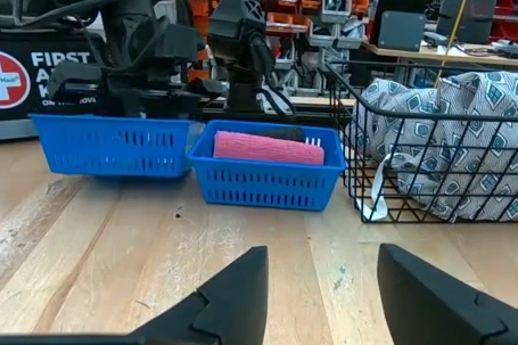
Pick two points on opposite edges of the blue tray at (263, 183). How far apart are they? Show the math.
Actual span ≈ 14.2 cm
Opposite edges: (190, 159), (342, 170)
Span in pixels = √((342 − 190)² + (170 − 159)²) = 152 px
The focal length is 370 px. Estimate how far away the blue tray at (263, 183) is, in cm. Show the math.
Distance = focal length × actual span / span in pixels = 370 × 14.2 / 152 = 34.6 cm
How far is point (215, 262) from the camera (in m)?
0.305
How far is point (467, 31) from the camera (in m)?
2.702
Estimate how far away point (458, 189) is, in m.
0.349
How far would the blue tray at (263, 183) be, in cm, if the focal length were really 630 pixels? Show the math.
Distance = focal length × actual span / span in pixels = 630 × 14.2 / 152 = 58.9 cm
